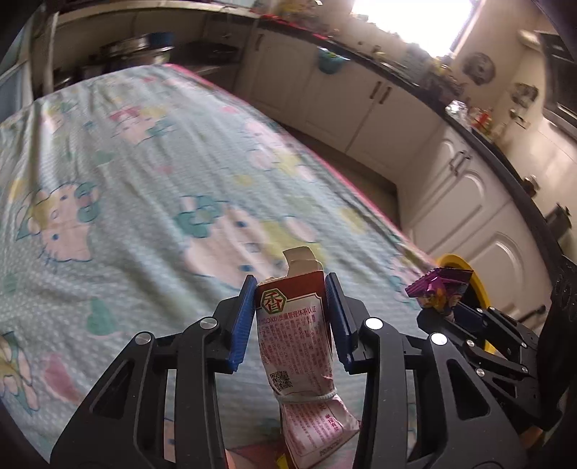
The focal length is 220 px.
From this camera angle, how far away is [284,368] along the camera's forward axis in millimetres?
94

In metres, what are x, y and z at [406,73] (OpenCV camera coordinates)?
(0.890, -1.182, 1.187)

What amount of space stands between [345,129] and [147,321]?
140.7 centimetres

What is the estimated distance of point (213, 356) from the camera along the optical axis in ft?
0.211

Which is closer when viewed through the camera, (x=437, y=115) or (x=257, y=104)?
(x=437, y=115)

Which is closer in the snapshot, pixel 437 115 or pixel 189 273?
pixel 189 273

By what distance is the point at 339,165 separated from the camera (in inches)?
56.47

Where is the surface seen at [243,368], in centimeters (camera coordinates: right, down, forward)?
(-2.9, 8.9, 12.0)

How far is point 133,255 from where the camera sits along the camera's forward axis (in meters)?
0.133

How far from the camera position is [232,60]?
101.3 cm

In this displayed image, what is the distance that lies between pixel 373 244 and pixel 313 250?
7.8 centimetres

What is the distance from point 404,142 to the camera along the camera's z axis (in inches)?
45.91

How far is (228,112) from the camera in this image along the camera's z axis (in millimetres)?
281

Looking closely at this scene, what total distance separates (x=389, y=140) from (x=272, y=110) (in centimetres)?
77.7

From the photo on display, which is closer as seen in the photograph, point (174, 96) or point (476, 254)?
point (174, 96)

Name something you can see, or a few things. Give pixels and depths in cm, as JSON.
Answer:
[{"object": "red-and-white carton", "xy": [296, 336], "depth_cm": 9.8}, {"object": "Hello Kitty cloth", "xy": [126, 173], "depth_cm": 16.6}]

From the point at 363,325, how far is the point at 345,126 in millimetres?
1390

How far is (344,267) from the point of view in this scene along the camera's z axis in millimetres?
199
